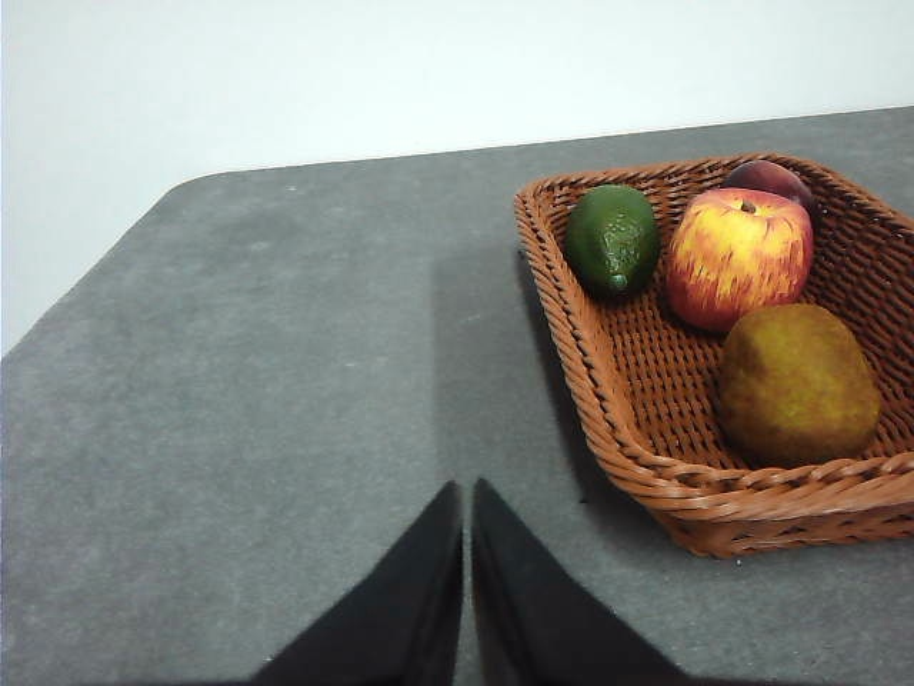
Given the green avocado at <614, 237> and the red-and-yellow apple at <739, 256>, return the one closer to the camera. The red-and-yellow apple, it seems.
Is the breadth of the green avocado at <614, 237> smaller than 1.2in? No
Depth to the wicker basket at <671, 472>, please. 20.1cm or so.
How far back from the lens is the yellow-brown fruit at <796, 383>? Estimated at 24.6cm.
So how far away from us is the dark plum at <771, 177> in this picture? Maybe 36.9cm.
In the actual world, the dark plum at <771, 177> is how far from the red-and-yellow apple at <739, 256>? Looks like 9.1cm.
